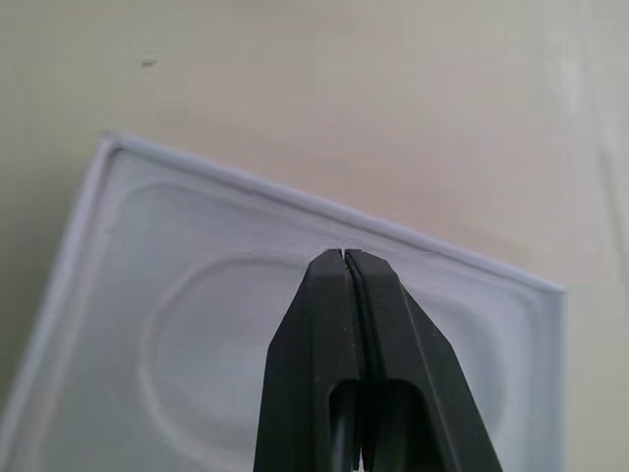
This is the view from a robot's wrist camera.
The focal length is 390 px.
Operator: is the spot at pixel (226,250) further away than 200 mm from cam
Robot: Nope
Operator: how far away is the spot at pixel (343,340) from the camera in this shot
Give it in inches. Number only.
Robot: 2.4
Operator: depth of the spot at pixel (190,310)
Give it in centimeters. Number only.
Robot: 11.1
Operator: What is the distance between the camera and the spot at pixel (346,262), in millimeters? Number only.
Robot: 87
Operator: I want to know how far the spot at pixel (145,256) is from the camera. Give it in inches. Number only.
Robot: 4.3
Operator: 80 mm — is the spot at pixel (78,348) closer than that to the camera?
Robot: Nope
